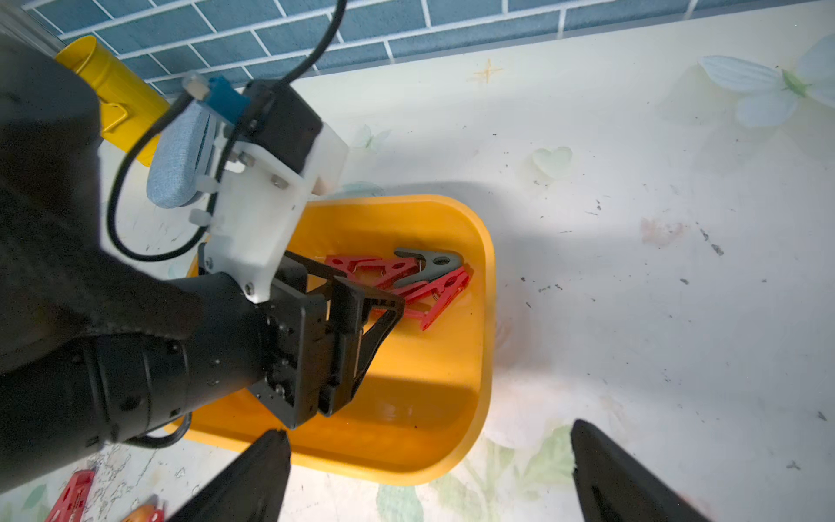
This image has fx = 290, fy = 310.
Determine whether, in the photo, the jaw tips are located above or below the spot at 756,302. Below
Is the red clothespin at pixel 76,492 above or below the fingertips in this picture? Below
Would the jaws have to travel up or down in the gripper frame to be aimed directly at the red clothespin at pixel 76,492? Down
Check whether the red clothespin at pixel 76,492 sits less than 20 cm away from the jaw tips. No
